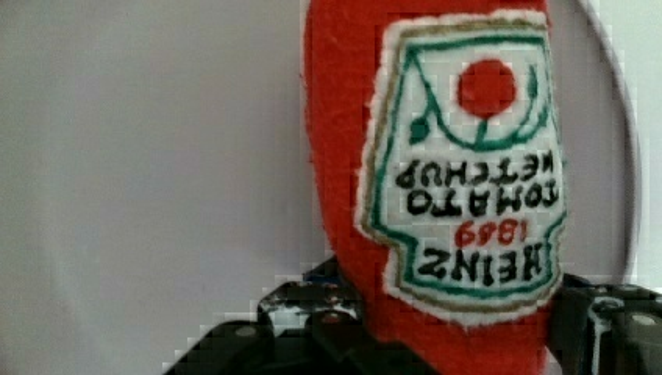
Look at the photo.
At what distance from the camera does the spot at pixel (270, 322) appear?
The camera is 11.1 cm from the spot at pixel (270, 322).

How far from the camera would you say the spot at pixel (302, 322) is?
I'd estimate 11.1 cm.

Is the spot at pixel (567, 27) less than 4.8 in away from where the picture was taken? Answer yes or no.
no

